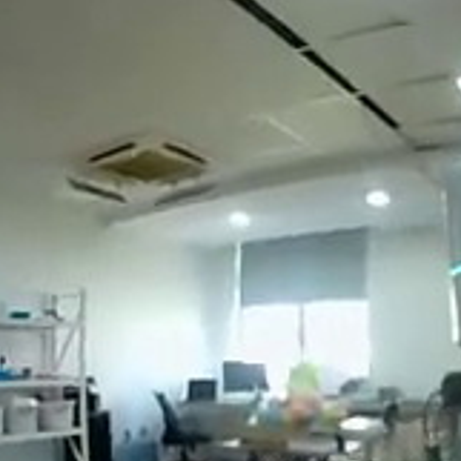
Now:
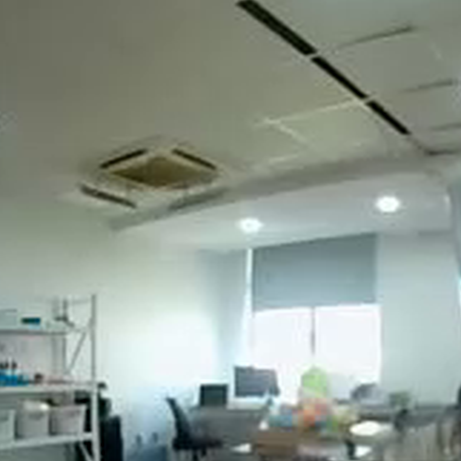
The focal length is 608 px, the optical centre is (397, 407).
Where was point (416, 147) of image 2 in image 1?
[406, 142]
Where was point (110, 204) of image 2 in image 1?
[99, 198]
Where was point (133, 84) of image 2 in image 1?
[123, 78]
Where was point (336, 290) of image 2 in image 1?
[325, 285]
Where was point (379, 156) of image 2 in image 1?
[369, 150]
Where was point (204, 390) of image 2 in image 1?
[193, 385]
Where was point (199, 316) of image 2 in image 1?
[187, 311]
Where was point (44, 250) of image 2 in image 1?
[33, 245]
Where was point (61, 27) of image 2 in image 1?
[51, 20]
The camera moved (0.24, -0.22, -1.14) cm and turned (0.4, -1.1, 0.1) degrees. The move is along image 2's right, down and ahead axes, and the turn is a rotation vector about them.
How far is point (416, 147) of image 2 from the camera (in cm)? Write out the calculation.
Match in image 1: (406, 142)
Lens distortion: too large to triangulate
Estimated depth: about 396.8 cm
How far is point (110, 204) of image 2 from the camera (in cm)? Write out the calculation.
Match in image 1: (99, 198)
Lens distortion: too large to triangulate
Estimated depth: about 470.3 cm
